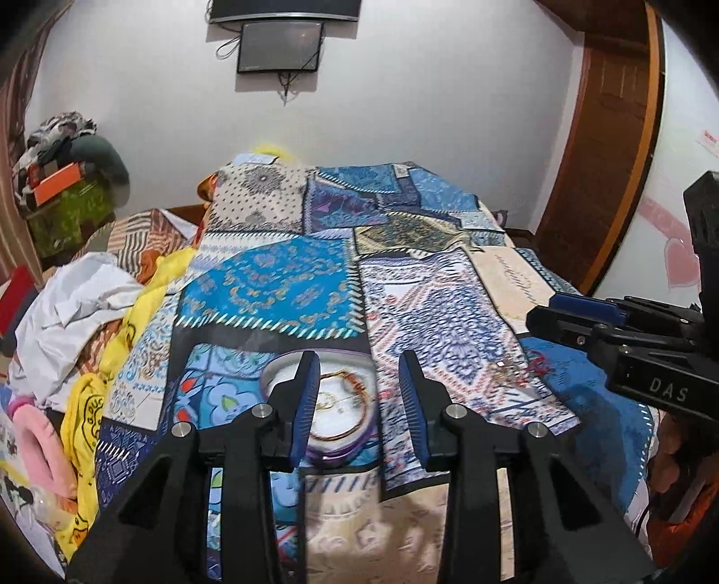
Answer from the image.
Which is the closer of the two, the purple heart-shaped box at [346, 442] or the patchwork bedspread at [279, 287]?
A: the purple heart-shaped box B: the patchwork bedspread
A
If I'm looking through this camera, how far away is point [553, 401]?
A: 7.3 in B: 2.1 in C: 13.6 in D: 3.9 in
A
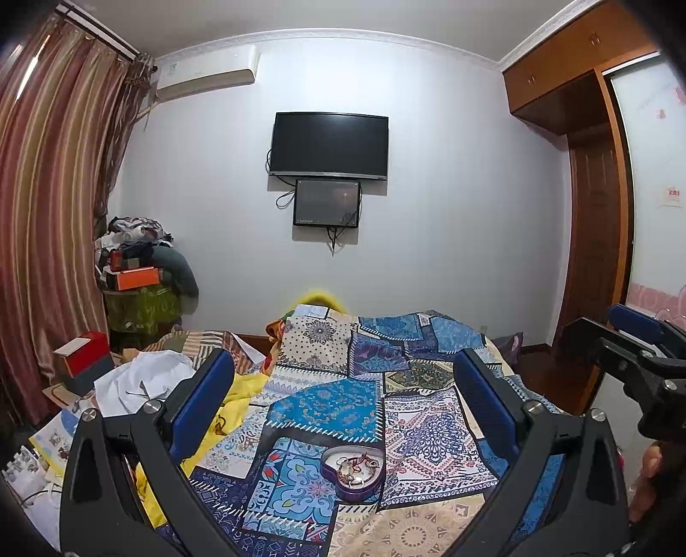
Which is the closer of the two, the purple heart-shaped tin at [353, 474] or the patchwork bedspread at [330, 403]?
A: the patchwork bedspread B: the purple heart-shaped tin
B
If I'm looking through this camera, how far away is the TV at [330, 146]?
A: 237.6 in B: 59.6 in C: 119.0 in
B
